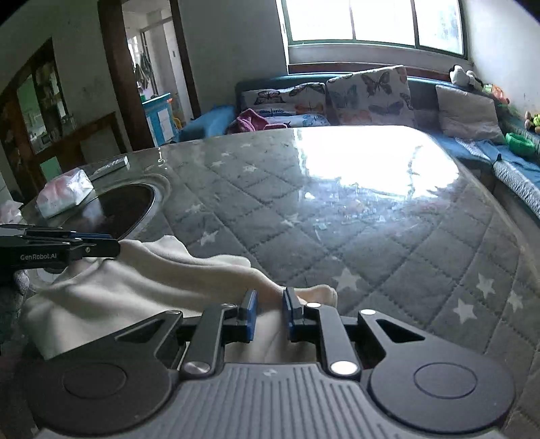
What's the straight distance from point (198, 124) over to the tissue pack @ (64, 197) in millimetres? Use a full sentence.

distance from point (198, 124) to the tissue pack @ (64, 197) is roughly 1066 mm

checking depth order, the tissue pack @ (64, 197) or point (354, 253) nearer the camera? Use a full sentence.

Of the two, the tissue pack @ (64, 197) and point (354, 253), the one nearest the camera is point (354, 253).

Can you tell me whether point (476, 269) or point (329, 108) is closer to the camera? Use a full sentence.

Out of point (476, 269) and point (329, 108), closest to the camera is point (476, 269).

